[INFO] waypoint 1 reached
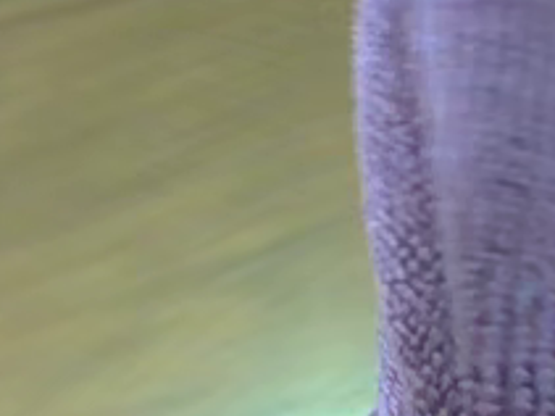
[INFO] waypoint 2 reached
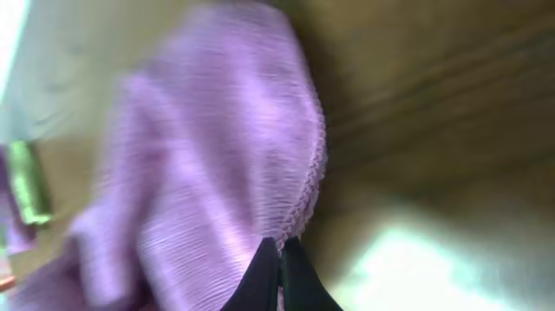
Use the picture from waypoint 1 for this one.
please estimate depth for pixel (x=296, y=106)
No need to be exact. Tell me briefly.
The distance from the camera to pixel (x=296, y=106) is 10 in.
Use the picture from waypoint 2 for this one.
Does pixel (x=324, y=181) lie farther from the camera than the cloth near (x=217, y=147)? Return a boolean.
False
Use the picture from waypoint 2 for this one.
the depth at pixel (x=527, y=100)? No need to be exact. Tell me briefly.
Pixel (x=527, y=100) sits 3 in from the camera.
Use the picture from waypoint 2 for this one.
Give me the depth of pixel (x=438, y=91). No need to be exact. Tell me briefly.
In camera coordinates, pixel (x=438, y=91) has a depth of 4 in.
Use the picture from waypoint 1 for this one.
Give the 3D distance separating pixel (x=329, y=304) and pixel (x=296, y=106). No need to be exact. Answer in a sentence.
Pixel (x=296, y=106) lies at a distance from pixel (x=329, y=304) of about 2 in.
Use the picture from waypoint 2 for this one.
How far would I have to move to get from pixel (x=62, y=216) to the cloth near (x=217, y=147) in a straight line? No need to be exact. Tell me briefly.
From pixel (x=62, y=216) to the cloth near (x=217, y=147) it is 14 in.
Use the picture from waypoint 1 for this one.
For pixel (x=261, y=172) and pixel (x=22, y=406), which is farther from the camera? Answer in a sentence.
In terms of distance to the camera, between pixel (x=261, y=172) and pixel (x=22, y=406) the larger belongs to pixel (x=22, y=406).
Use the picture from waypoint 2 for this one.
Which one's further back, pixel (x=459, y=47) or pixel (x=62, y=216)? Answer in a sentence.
Out of pixel (x=459, y=47) and pixel (x=62, y=216), the one further from the camera is pixel (x=62, y=216).
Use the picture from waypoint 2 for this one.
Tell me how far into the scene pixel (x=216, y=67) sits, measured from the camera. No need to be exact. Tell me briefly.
Pixel (x=216, y=67) has a depth from the camera of 6 in.
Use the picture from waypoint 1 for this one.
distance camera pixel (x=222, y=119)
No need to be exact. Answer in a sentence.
From where the picture was taken, pixel (x=222, y=119) is about 10 in away.
